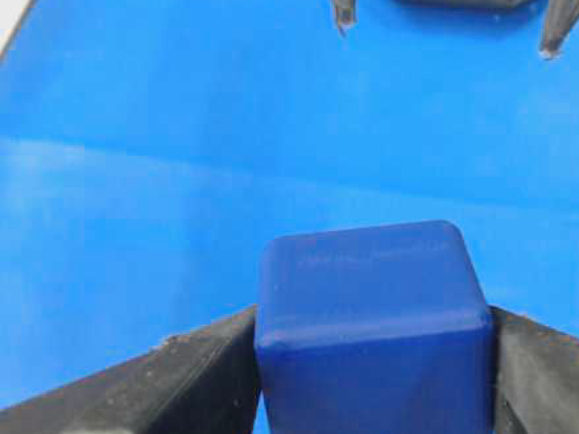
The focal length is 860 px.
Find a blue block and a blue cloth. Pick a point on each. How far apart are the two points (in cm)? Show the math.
Blue block: at (373, 363), depth ≈ 13.2 cm
Blue cloth: at (115, 203), depth ≈ 51.5 cm
Difference in the image plane ≈ 16.8 cm
Depth difference = 51.5 − 13.2 = 38.3 cm
Distance = √(difference in the image plane² + depth difference²) = √(16.8² + 38.3²) = 41.8 cm
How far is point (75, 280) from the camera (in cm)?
48.1
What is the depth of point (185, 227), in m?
0.51
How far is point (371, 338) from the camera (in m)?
0.13
